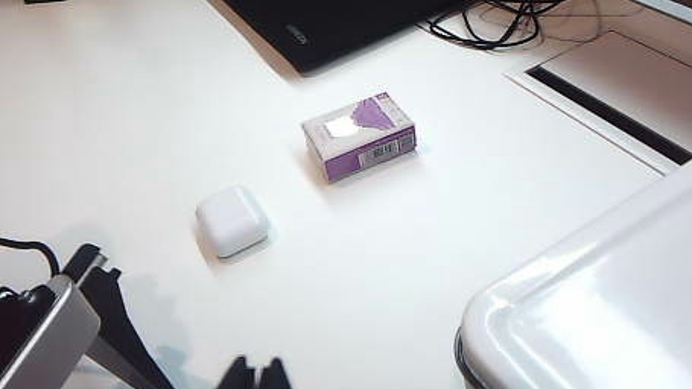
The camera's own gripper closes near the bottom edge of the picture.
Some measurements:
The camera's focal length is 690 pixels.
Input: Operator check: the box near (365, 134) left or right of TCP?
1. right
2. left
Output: 1. right
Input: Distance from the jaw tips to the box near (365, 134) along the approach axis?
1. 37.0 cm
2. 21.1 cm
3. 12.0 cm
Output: 1. 37.0 cm
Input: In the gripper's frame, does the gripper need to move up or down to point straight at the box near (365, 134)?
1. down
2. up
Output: 1. down
